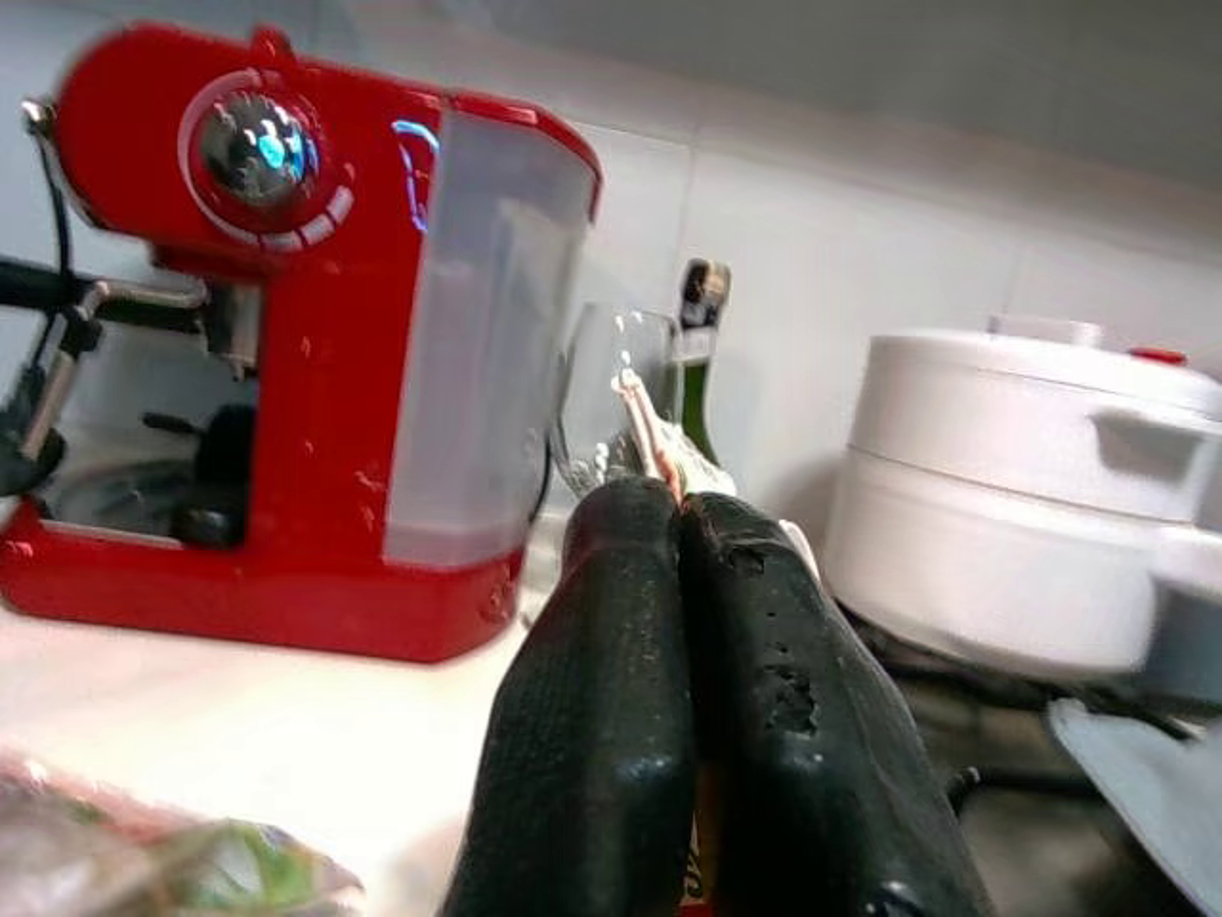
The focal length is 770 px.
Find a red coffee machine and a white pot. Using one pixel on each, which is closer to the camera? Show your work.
Red coffee machine: pixel (379, 230), depth ≈ 34.7 cm
White pot: pixel (995, 577), depth ≈ 39.0 cm
Comparison: 34.7 < 39.0
Closer to the camera: red coffee machine
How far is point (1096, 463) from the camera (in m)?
0.380
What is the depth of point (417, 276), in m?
0.354
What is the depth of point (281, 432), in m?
0.360
